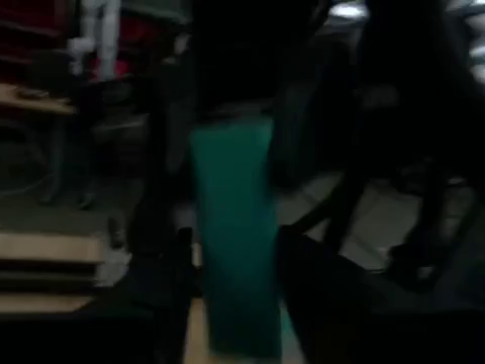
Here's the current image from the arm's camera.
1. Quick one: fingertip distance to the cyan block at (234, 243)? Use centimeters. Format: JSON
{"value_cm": 1.1}
